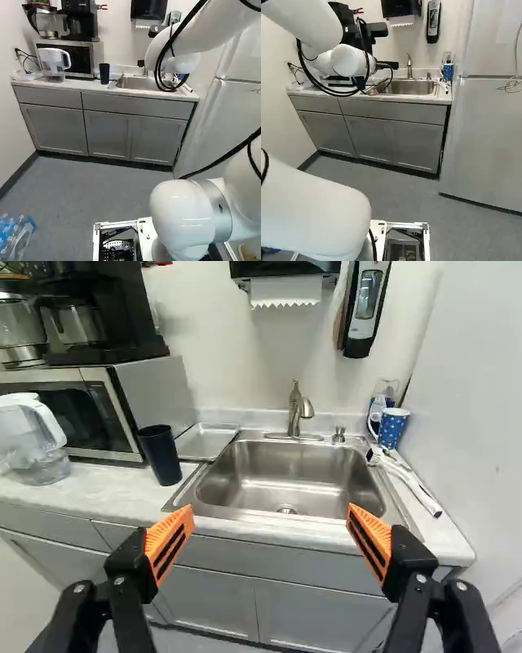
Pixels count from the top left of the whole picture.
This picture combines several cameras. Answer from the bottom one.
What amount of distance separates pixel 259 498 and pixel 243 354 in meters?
0.580

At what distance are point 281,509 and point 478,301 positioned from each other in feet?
2.504

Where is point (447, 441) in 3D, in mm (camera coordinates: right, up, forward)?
(450, 60, 479)

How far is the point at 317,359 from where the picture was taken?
0.737m

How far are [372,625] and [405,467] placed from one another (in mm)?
480

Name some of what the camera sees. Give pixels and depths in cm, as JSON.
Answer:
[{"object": "dark tumbler", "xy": [159, 456], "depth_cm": 50.7}, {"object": "tabletop", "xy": [123, 494], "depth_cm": 54.0}, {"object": "shallow metal tray", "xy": [205, 441], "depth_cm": 78.2}]

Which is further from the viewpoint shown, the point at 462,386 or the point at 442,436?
the point at 442,436

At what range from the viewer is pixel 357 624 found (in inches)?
21.98

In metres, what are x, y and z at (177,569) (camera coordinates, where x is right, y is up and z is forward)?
(-0.268, -0.307, 0.566)

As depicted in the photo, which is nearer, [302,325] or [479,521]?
[479,521]

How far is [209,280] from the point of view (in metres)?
0.656

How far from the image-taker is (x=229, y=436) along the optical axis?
0.812m

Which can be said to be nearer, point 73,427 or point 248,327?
point 73,427

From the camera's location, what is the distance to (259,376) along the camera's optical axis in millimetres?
804

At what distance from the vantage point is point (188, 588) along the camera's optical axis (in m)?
0.613

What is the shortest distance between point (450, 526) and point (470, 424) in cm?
22.8

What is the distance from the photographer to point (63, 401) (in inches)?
21.74

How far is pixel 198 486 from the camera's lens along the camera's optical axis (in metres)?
0.561
